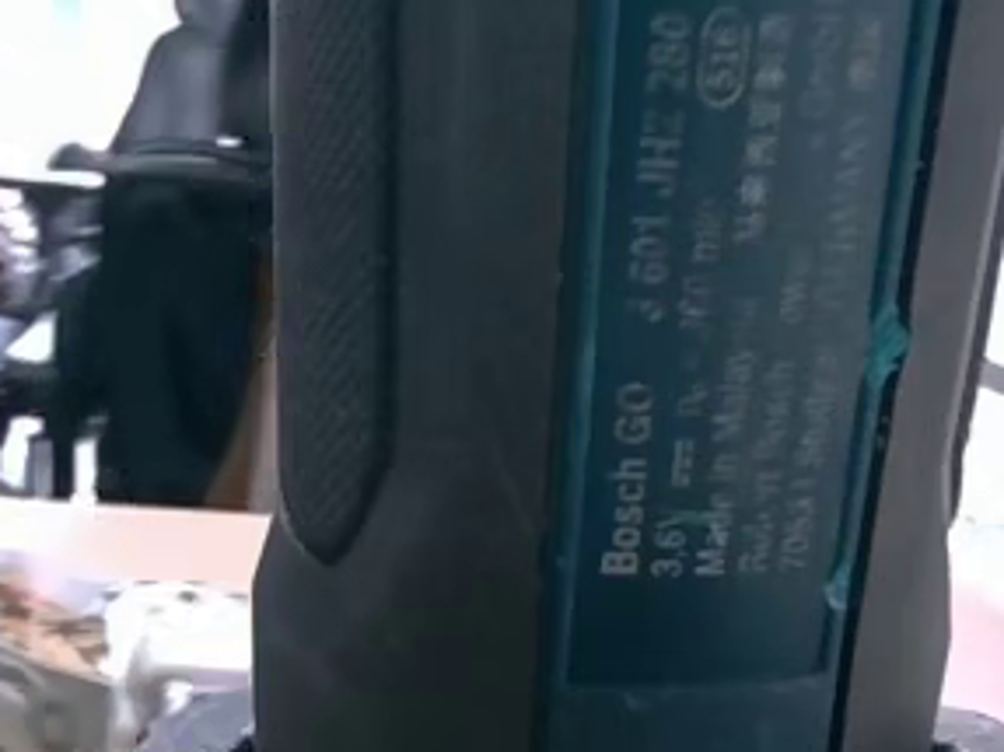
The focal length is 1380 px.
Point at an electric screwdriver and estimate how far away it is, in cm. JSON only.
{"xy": [655, 22], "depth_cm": 5.5}
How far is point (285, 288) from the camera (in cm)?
6.6
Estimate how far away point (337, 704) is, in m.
0.07
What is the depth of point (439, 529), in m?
0.06
